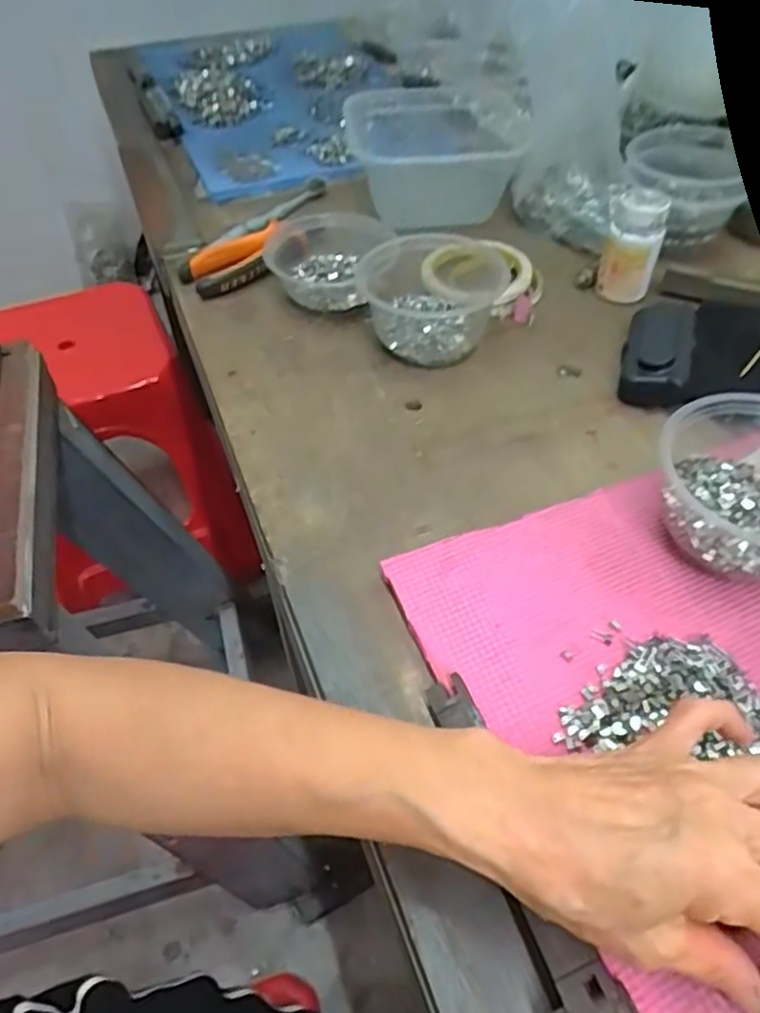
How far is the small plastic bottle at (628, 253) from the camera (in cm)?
57.9
